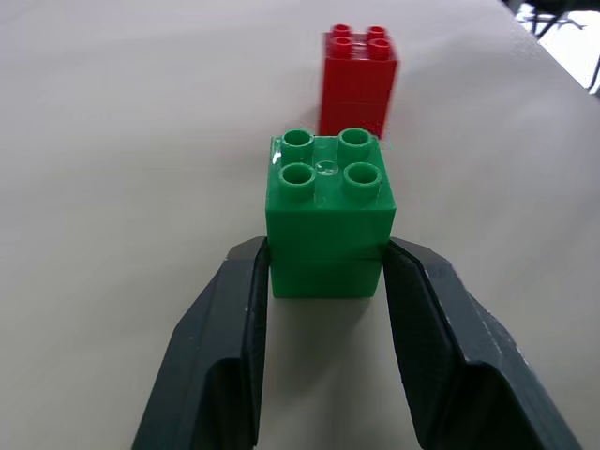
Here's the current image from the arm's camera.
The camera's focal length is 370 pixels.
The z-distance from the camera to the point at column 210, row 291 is 3 in.
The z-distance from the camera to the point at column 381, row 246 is 4 in.
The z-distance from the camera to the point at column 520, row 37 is 11 in.
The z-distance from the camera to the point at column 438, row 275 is 3 in.
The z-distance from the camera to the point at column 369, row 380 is 4 in.
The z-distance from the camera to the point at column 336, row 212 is 4 in.
